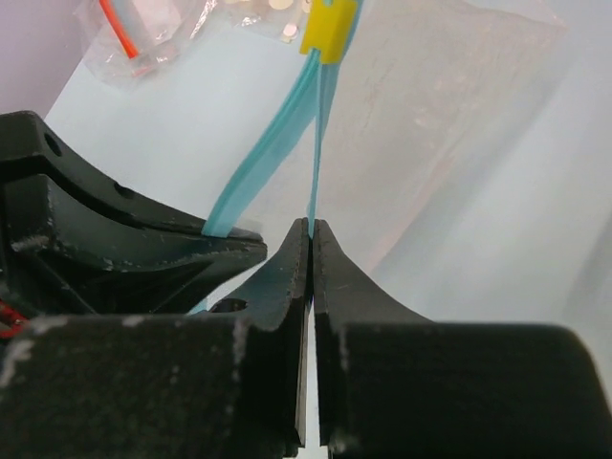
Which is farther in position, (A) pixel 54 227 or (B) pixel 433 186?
(B) pixel 433 186

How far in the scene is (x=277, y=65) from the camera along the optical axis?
16.42 inches

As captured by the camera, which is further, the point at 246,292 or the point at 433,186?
the point at 433,186

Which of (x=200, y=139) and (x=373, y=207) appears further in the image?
(x=200, y=139)

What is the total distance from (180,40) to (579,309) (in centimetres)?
50.3

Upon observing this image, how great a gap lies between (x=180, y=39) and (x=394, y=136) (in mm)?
306

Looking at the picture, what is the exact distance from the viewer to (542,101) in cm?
30.9

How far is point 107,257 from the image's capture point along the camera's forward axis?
0.123 metres

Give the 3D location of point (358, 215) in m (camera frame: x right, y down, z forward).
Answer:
(0.044, -0.014, 0.344)

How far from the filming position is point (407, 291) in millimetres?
313

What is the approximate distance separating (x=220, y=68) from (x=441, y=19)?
0.251 metres

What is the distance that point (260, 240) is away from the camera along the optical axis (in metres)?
0.203

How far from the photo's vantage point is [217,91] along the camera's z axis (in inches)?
17.32

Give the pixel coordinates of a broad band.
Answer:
(273, 153)

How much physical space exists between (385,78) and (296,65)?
0.340ft

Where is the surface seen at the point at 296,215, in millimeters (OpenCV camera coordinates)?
(-13, -15, 367)

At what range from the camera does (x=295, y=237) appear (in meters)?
0.134

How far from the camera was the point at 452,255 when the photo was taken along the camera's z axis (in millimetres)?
307
